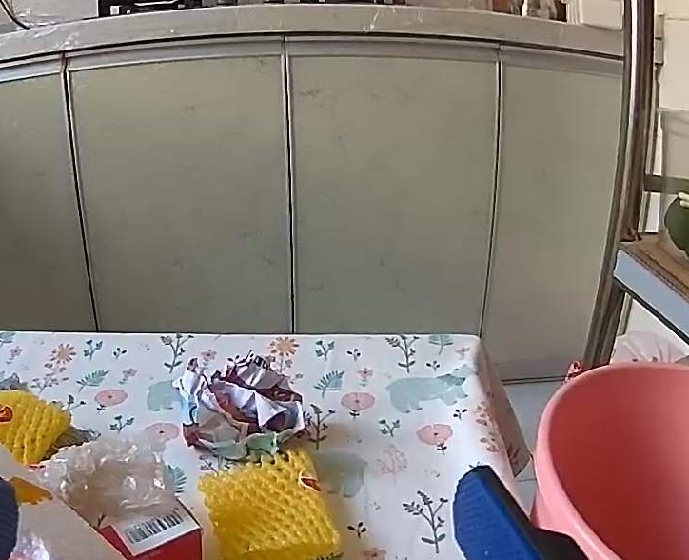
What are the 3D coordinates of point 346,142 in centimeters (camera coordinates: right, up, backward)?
(0.9, 25.0, -105.6)

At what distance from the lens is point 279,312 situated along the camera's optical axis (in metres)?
1.165

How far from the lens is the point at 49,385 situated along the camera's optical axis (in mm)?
394

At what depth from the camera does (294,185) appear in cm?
107.2

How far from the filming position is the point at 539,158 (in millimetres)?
1110

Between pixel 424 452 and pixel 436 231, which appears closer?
pixel 424 452

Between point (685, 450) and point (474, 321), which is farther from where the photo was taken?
point (474, 321)

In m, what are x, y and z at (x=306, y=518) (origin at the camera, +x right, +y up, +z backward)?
(-0.016, -0.116, -0.271)

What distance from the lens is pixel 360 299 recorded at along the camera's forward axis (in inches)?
46.25

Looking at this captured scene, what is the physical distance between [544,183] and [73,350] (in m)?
0.969

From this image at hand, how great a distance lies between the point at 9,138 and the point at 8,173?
2.77 inches

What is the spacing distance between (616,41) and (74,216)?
1.133 metres

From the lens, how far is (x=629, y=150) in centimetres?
62.8

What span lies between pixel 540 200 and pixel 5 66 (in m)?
1.065

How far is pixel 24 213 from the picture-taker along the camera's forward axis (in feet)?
3.323

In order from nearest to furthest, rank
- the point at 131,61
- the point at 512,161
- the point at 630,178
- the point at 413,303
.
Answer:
1. the point at 630,178
2. the point at 131,61
3. the point at 512,161
4. the point at 413,303

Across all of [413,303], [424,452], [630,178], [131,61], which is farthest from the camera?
[413,303]

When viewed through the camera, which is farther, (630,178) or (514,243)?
(514,243)

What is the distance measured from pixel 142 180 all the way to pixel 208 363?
701 millimetres

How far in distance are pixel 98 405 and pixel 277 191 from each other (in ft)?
2.421

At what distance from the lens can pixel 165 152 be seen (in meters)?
1.016

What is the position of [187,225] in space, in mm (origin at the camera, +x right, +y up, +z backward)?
(-291, 105, -1071)

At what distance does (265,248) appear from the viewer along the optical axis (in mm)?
1110
